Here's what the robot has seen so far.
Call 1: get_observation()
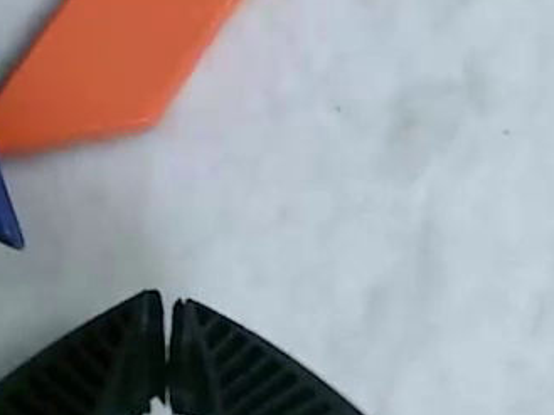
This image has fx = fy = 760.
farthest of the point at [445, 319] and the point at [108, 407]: the point at [445, 319]
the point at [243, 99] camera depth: 14 centimetres
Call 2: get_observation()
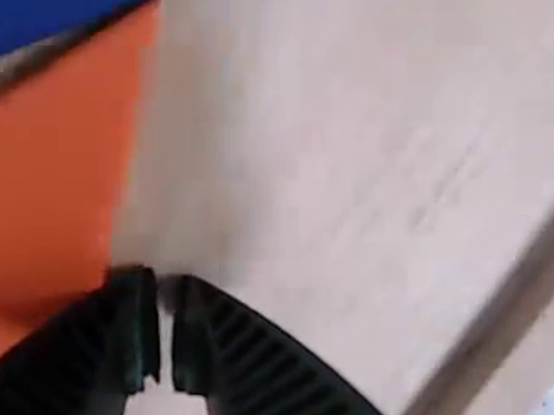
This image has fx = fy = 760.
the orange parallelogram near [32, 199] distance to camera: 11 centimetres
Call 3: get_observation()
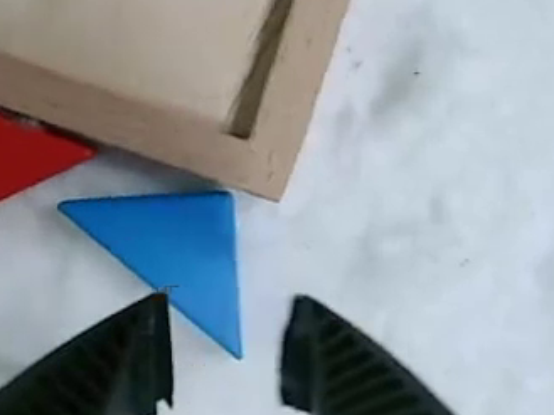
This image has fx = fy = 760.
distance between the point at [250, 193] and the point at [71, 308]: 4 centimetres
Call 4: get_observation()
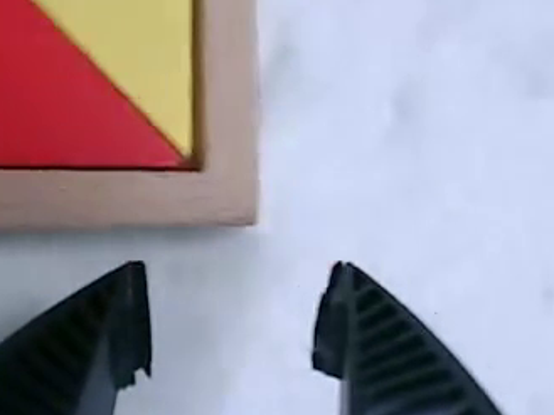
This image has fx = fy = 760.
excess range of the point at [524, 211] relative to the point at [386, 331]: 4 centimetres
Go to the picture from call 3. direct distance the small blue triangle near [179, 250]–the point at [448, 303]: 6 centimetres
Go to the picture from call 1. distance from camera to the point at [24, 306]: 13 centimetres
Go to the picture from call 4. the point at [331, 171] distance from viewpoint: 14 centimetres
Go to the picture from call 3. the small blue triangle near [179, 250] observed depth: 15 centimetres
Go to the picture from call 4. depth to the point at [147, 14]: 13 centimetres
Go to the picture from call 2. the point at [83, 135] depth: 11 centimetres
